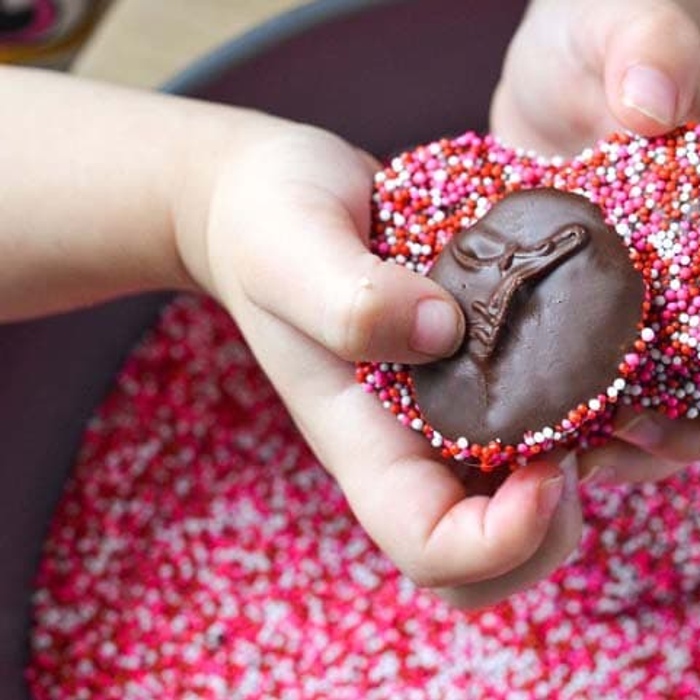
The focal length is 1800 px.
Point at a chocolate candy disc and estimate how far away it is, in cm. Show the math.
Location: (530, 316)
Edges: (472, 441), (588, 203)
Size in pixels = √((588 − 472)² + (441 − 203)²) = 265 px
Actual size ≈ 4.8 cm
Distance from the camera = focal length × actual size / size in pixels = 1800 × 4.8 / 265 = 32.6 cm
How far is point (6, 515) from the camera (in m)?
0.44
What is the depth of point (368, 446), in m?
0.37
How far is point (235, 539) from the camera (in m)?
0.45
